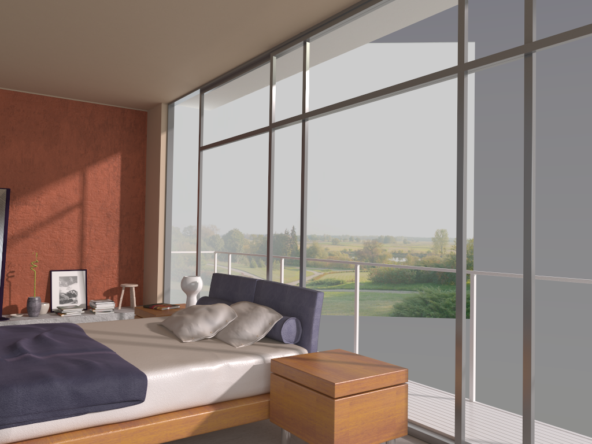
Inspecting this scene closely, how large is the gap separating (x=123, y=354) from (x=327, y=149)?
69.8 feet

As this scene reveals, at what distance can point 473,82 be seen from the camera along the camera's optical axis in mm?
23541

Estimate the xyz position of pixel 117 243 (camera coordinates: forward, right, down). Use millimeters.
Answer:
(7344, -2563, 311)

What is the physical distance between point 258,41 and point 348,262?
231 cm

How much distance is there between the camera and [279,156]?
24106mm

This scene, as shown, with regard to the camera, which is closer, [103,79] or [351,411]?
[351,411]

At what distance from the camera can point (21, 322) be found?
20.1 ft

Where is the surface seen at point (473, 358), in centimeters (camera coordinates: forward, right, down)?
(396, 137, 106)

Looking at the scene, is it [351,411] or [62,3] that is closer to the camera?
[351,411]

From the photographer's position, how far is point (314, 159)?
23977mm

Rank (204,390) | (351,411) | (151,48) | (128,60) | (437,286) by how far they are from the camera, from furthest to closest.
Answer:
(437,286)
(128,60)
(151,48)
(204,390)
(351,411)

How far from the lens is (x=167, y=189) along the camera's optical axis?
7.16 meters

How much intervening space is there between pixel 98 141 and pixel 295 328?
4891 millimetres

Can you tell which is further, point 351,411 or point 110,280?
point 110,280

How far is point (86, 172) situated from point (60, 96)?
1.06 m

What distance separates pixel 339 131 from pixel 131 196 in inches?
687

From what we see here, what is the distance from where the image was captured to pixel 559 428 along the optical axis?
134 inches

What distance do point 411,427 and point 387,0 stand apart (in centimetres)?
304

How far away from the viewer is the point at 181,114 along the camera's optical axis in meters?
24.5

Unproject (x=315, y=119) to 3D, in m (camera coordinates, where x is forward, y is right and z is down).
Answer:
(24.03, 0.93, -4.78)

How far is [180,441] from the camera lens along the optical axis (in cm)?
329

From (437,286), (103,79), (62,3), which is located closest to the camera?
(62,3)

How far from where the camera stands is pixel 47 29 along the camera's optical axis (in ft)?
15.1
